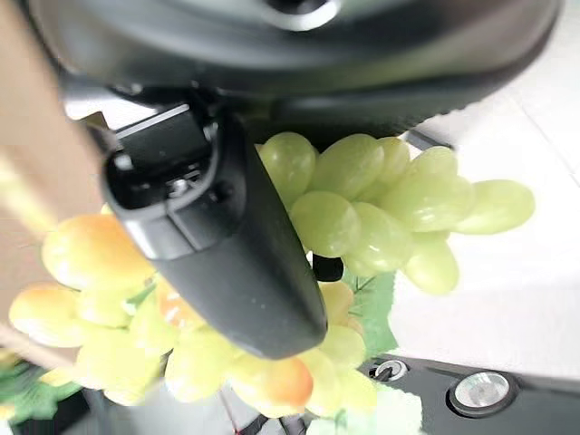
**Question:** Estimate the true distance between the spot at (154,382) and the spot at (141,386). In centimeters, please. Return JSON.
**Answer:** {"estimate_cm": 0.6}

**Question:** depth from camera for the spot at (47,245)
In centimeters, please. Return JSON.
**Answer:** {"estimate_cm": 7.2}

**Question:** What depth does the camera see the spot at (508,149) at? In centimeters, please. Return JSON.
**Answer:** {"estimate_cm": 56.6}

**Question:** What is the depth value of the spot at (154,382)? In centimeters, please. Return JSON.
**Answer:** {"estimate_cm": 10.7}

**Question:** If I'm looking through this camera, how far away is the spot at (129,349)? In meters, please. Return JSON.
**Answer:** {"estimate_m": 0.095}

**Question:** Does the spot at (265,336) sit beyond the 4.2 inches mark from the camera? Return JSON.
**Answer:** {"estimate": false}

